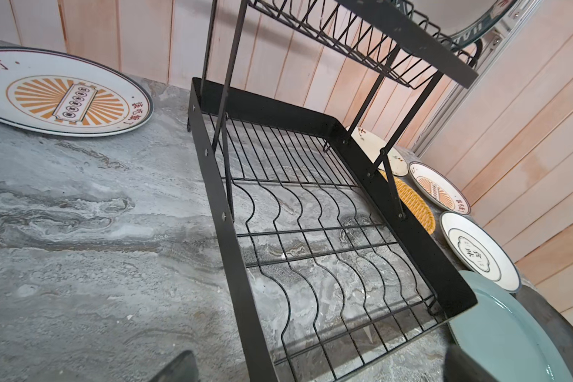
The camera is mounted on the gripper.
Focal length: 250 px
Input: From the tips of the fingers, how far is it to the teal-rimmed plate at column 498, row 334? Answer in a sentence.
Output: The fingertips are 42.0 centimeters from the teal-rimmed plate at column 498, row 334.
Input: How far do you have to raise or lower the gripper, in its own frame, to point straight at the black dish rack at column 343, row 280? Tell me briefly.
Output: The gripper should go 12.7 centimeters down.
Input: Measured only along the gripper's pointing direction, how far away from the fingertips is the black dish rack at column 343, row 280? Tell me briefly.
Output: 20.1 centimeters forward.
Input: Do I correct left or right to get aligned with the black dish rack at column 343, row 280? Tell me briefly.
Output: Right, no doubt.
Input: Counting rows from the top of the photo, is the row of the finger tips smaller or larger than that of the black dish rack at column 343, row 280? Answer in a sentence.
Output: The row number is larger for the finger tips.
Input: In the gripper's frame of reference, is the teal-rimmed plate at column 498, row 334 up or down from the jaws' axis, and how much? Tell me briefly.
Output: Go 23.3 centimeters down.
